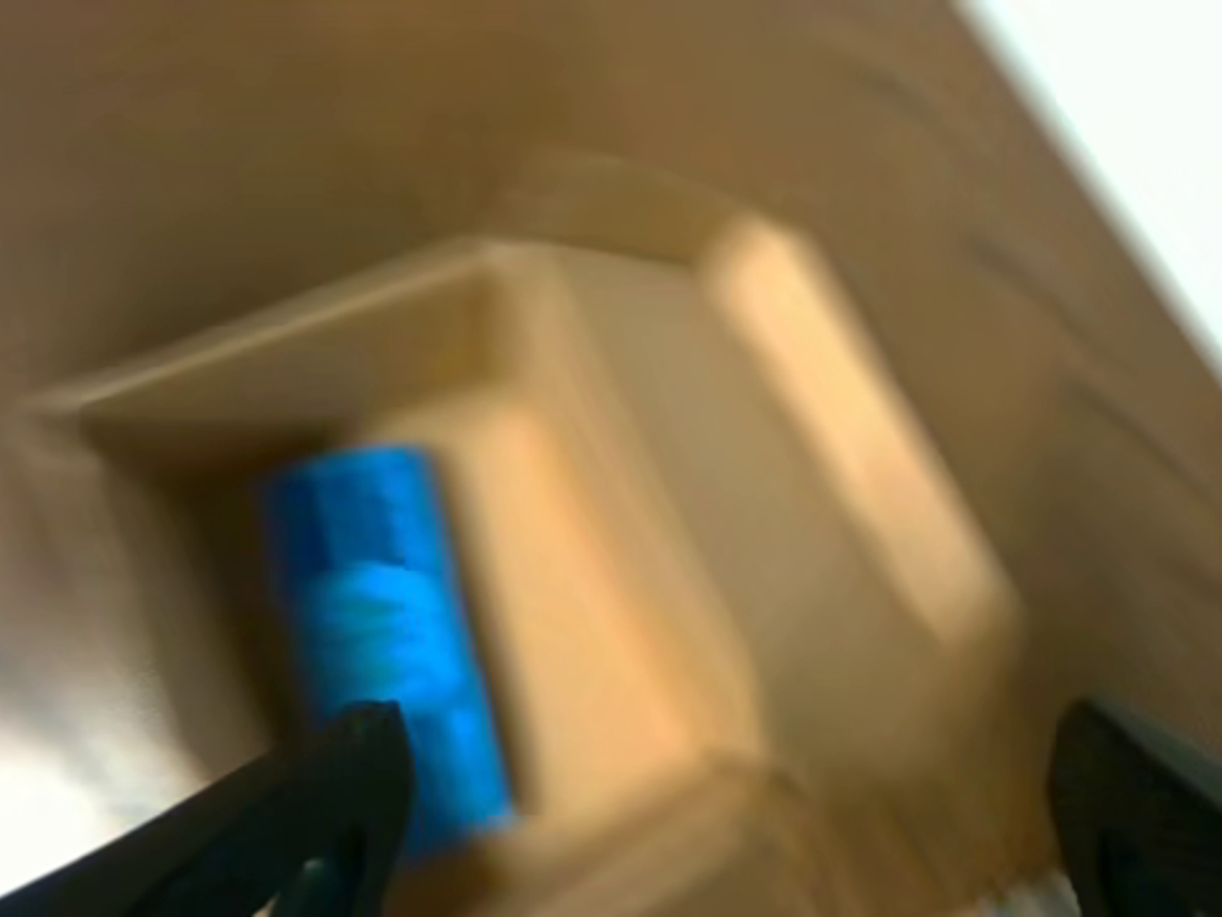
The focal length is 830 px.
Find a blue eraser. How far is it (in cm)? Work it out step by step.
Pixel: (365, 564)
Edges: (338, 455), (432, 849)
Size in pixels = √((432 - 338)² + (849 - 455)²) = 405 px
True size ≈ 14.6 cm
Distance from the camera = focal length × true size / size in pixels = 830 × 14.6 / 405 = 29.9 cm
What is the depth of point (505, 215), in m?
0.381
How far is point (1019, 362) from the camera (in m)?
0.427
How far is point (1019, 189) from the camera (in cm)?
46.1
